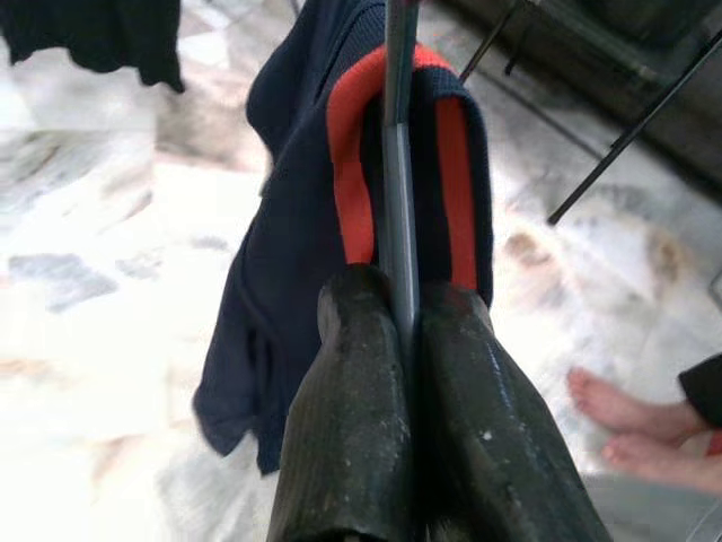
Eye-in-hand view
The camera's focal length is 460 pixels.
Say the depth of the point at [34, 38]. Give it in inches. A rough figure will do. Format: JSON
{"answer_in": 35}
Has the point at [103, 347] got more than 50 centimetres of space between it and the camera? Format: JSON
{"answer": true}
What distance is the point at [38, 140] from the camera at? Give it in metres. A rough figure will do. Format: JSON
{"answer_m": 0.94}
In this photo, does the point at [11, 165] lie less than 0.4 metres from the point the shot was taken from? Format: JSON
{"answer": false}
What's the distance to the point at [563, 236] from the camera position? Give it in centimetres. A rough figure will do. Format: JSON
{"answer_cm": 117}
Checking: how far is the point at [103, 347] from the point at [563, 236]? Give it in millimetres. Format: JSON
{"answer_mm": 1062}
